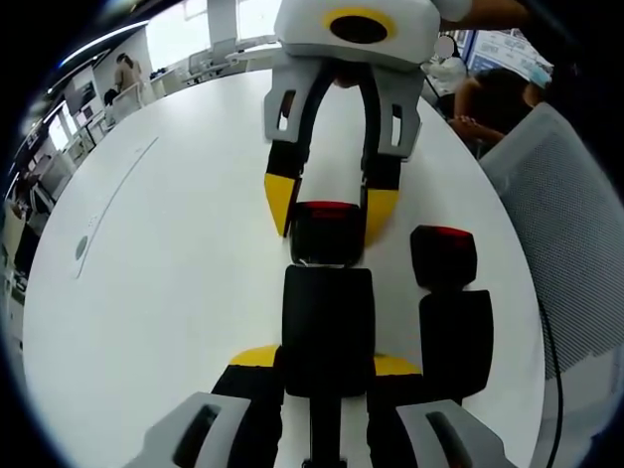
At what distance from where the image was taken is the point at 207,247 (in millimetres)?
167

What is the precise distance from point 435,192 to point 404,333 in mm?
157

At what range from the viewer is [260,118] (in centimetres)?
29.0

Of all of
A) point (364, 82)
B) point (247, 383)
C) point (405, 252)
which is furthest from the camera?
point (405, 252)

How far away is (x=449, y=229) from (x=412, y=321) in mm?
79

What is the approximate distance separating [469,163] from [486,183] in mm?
42

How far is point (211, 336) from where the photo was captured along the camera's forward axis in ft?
0.42

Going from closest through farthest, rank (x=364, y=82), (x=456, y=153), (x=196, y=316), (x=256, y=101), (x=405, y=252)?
(x=364, y=82) < (x=196, y=316) < (x=405, y=252) < (x=456, y=153) < (x=256, y=101)

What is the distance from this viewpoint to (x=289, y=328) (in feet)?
0.35

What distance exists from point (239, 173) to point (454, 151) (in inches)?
12.12

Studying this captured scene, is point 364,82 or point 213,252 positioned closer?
point 364,82

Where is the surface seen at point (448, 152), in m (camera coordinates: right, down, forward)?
(0.202, -0.128, 0.252)

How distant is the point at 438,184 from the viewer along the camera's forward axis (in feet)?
0.69

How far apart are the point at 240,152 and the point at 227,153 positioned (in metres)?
0.02

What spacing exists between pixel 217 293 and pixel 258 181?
0.12 meters

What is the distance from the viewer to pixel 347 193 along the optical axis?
7.79 inches

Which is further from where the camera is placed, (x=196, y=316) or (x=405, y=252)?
(x=405, y=252)

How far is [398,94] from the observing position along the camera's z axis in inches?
4.16

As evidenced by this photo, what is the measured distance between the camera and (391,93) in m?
0.11

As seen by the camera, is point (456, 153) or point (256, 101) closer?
point (456, 153)

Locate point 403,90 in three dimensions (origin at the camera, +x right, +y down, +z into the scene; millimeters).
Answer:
(57, -94, 103)

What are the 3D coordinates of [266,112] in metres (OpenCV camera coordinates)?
(-0.030, -0.080, 0.121)

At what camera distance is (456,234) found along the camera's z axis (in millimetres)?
138
